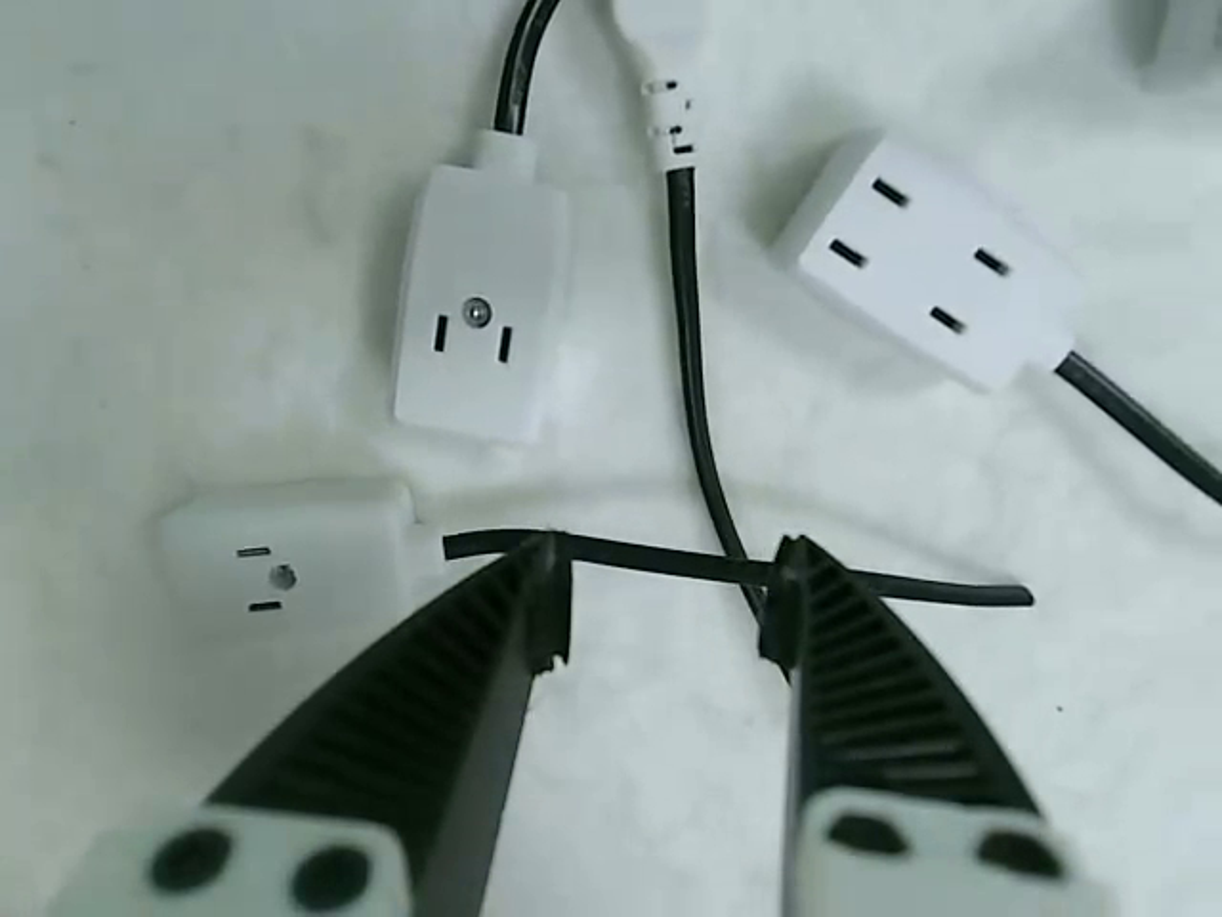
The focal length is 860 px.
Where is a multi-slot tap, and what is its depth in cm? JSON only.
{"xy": [930, 258], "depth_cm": 15.2}
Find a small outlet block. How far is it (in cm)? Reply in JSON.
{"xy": [285, 551], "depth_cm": 17.5}
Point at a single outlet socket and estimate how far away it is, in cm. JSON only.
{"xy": [476, 308], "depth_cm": 16.0}
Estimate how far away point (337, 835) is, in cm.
7.5
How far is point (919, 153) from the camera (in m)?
0.149
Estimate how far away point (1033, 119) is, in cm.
16.3
